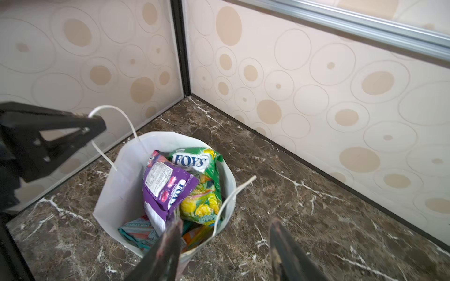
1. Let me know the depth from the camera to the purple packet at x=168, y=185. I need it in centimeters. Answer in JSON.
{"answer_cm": 26.1}
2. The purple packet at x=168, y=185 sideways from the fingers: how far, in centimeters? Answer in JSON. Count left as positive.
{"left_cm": 9.1}
